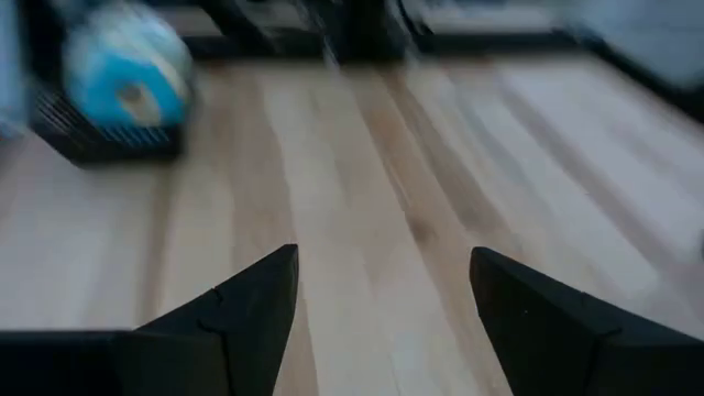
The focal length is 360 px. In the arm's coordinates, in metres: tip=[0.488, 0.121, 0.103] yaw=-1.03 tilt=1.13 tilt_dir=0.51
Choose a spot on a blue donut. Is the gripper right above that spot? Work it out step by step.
Blue donut: at (121, 77)
Where the gripper would land: (358, 386)
Offset right in the image ≈ -0.189 m
Offset up in the image ≈ 0.198 m
Image right, in the arm's axes = (cos(yaw), sin(yaw)) = (cos(-1.03), sin(-1.03)) = (0.515, -0.857)
Image up, in the arm's axes = (-sin(yaw), cos(yaw)) = (0.857, 0.515)
Move = offset right × image right + offset up × image up = -0.189 × (0.515, -0.857) + 0.198 × (0.857, 0.515) = (0.072, 0.264) m
Goal = tip + move = (0.488, 0.121) + (0.072, 0.264) = (0.560, 0.385) m
Length of the move = √(0.072² + 0.264²) = 0.274 m
Lined up (within 0.02 m)? 0.274 ≥ 0.02, so no
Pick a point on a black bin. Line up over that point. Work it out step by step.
Black bin: at (99, 138)
Where the gripper would land: (358, 386)
Offset right in the image ≈ -0.194 m
Offset up in the image ≈ 0.151 m
Image right, in the arm's axes = (cos(yaw), sin(yaw)) = (cos(-1.03), sin(-1.03)) = (0.515, -0.857)
Image up, in the arm's axes = (-sin(yaw), cos(yaw)) = (0.857, 0.515)
Move = offset right × image right + offset up × image up = -0.194 × (0.515, -0.857) + 0.151 × (0.857, 0.515) = (0.029, 0.244) m
Goal = tip + move = (0.488, 0.121) + (0.029, 0.244) = (0.517, 0.365) m
Length of the move = √(0.029² + 0.244²) = 0.246 m
Already lined up (within 0.02 m)? 0.246 ≥ 0.02, so no
